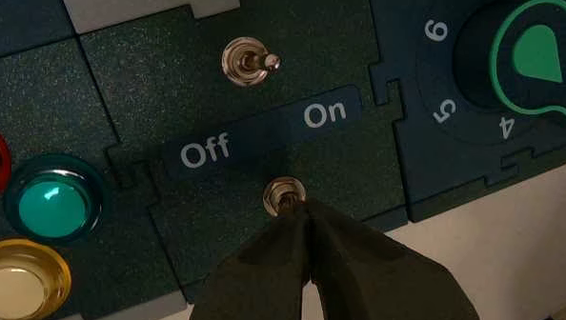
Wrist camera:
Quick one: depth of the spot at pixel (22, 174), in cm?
Roughly 13.2 centimeters

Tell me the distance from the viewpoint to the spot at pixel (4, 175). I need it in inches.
Roughly 5.2 inches

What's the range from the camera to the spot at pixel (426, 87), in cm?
Roughly 16.2 centimeters

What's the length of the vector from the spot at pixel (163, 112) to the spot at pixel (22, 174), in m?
Roughly 0.049 meters

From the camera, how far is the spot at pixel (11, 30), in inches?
Roughly 4.9 inches

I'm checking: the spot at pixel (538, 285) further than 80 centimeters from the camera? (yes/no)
No

